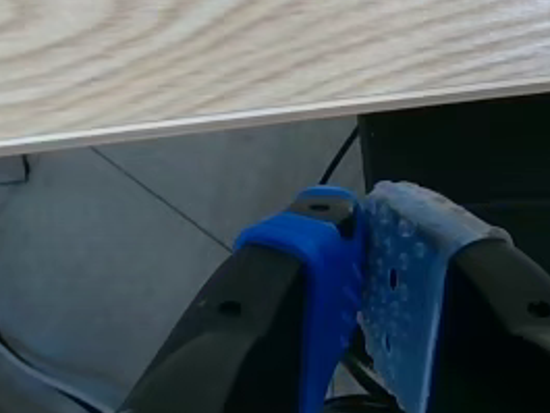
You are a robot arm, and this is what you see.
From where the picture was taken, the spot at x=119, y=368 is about 35.8 in away.
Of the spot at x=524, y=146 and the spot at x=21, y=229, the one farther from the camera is the spot at x=21, y=229.
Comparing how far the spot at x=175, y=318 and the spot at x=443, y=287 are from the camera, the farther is the spot at x=175, y=318.
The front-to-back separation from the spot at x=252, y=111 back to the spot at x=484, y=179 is 9.0 in.
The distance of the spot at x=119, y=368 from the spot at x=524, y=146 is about 25.0 in.
